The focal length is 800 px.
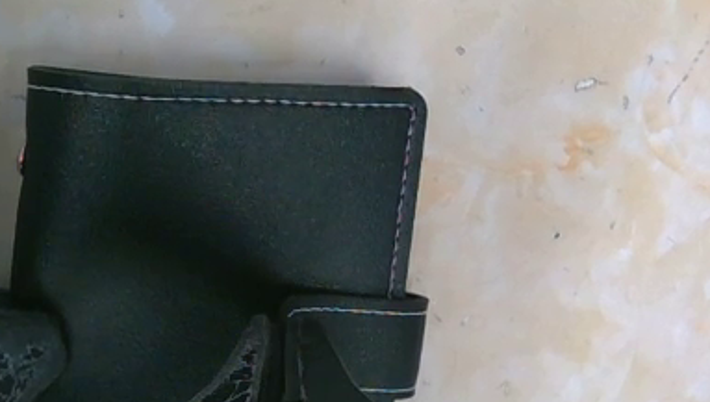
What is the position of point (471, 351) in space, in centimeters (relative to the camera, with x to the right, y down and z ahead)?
(2.8, 3.6, 19.6)

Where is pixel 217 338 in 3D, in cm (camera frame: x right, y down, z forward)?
(-2.7, 2.7, 15.5)

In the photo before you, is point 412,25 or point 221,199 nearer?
point 221,199

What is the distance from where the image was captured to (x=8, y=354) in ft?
0.43

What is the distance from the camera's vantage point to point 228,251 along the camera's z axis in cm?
15.1

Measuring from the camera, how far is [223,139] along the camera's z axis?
5.71 inches

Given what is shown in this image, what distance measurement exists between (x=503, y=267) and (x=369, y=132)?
6.1 centimetres

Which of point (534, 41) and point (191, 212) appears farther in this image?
point (534, 41)

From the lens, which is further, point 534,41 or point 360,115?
point 534,41

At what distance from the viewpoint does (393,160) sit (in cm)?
15.4

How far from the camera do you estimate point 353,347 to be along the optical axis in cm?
15.8

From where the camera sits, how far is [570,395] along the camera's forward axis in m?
0.21

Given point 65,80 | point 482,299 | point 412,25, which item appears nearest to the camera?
point 65,80

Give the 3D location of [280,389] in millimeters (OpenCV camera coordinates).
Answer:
(-11, 26, 111)

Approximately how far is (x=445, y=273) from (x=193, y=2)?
0.273 feet

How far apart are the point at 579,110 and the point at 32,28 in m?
0.12

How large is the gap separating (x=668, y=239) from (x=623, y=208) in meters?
0.02

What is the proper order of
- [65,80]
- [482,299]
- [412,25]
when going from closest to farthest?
[65,80]
[412,25]
[482,299]

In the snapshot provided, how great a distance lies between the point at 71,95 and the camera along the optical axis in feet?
0.45

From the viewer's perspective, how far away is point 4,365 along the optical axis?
5.18 inches

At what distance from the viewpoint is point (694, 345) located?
0.23 meters

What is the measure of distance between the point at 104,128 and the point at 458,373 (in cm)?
10.4
